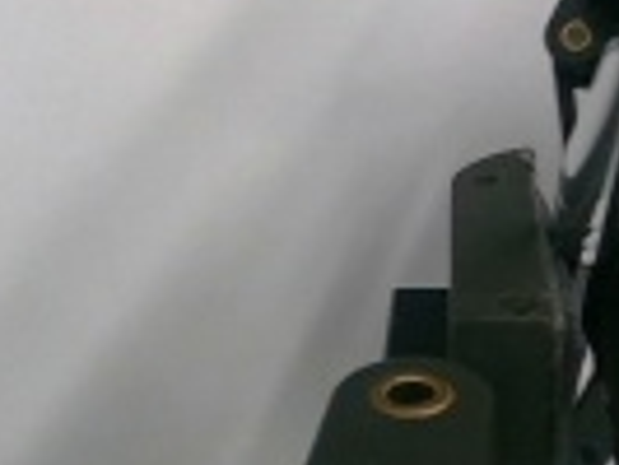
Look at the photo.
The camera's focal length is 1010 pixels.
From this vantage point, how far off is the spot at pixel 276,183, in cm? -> About 27.3 cm.
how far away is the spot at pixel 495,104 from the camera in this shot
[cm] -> About 30.3 cm.
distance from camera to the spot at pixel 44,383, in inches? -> About 9.2 in.
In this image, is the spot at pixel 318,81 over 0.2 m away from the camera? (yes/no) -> Yes.
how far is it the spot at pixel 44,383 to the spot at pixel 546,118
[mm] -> About 161 mm.
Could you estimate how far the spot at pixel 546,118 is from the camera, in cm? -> About 30.3 cm.
